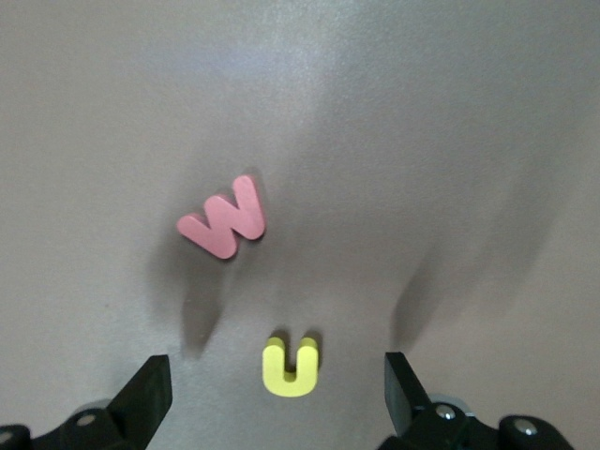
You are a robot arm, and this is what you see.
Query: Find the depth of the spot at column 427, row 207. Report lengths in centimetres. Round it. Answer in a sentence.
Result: From the lens, the spot at column 427, row 207 is about 15 centimetres away.
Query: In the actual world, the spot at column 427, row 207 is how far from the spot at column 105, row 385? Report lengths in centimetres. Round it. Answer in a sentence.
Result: The straight-line distance between the spot at column 427, row 207 and the spot at column 105, row 385 is 17 centimetres.
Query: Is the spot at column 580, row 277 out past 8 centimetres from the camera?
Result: yes
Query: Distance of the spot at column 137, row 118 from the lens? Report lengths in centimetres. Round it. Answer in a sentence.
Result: From where the picture was taken, the spot at column 137, row 118 is about 15 centimetres away.
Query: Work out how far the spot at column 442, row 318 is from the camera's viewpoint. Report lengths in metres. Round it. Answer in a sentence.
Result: From the viewpoint of this photo, the spot at column 442, row 318 is 0.16 metres away.
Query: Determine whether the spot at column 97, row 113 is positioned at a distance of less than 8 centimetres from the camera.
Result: no
